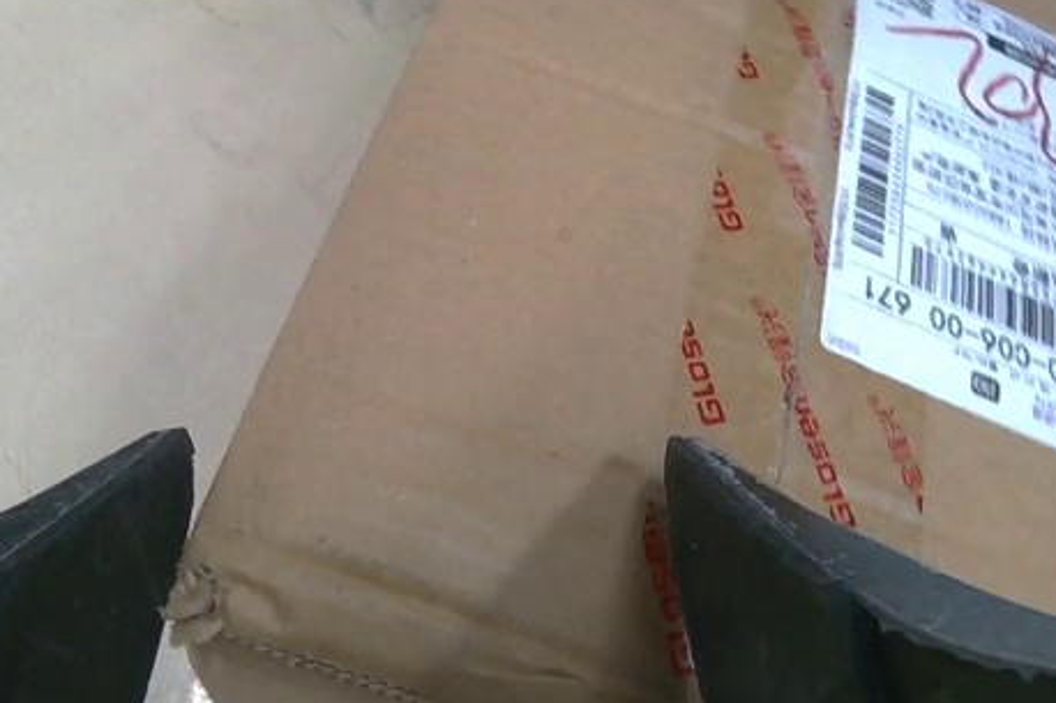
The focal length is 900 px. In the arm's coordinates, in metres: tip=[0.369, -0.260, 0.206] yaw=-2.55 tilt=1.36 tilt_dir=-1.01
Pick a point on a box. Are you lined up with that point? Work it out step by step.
Box: pixel (623, 206)
Going straight down, the gripper lands at: (423, 461)
Error right in the picture ≈ 0.039 m
Error up in the picture ≈ 0.057 m
Picture right, in the arm's axes = (cos(yaw), sin(yaw)) = (cos(-2.55), sin(-2.55)) = (-0.830, -0.558)
Picture up, in the arm's axes = (-sin(yaw), cos(yaw)) = (0.558, -0.830)
Move = error right * picture right + error up * picture up = 0.039 * (-0.830, -0.558) + 0.057 * (0.558, -0.830) = (-0.001, -0.069) m
New position = tip + move = (0.369, -0.260) + (-0.001, -0.069) = (0.368, -0.329) m
Length of the move = sqrt((-0.001)^2 + (-0.069)^2) = 0.069 m
Lined up (within 0.02 m)? 0.069 >= 0.02, so no
